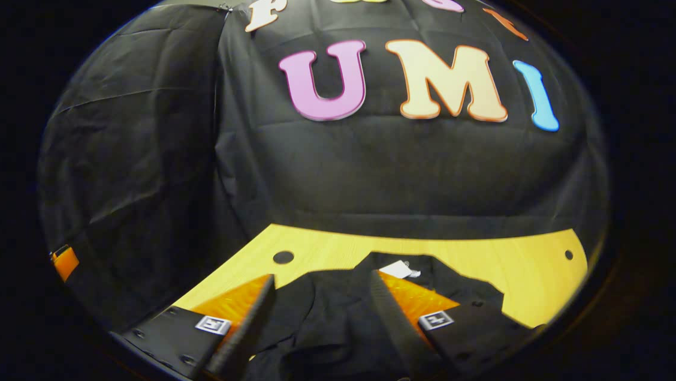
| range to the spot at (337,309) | 10.7 inches |
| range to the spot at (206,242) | 29.4 inches |
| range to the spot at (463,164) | 20.7 inches |
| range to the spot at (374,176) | 25.3 inches |
